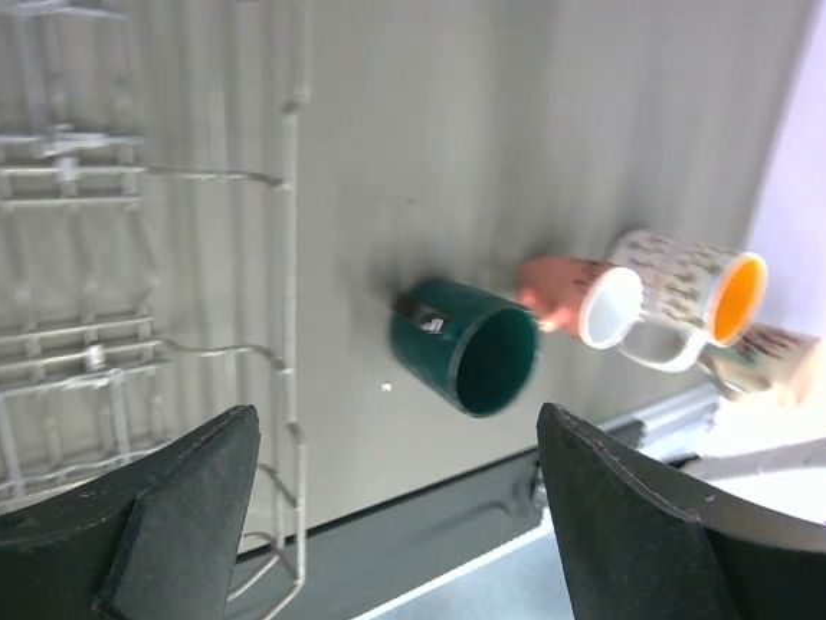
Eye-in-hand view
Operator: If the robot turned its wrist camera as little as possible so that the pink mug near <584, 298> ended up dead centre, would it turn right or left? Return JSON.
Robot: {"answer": "right"}
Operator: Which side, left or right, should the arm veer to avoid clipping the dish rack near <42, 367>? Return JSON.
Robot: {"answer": "right"}
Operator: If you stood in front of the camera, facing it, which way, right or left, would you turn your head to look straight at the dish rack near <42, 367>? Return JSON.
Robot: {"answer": "right"}
